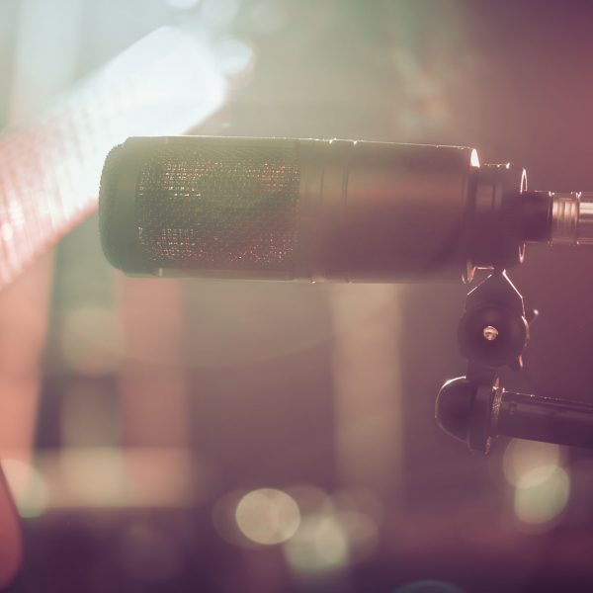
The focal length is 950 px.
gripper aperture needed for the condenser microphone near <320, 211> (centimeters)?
5.2
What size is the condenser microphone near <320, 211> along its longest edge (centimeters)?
18.4
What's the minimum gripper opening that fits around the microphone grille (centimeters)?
4.9
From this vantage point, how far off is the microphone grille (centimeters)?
36.3
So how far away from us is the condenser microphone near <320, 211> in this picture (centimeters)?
35.4
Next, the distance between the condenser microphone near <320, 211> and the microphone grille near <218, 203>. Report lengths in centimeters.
4.0
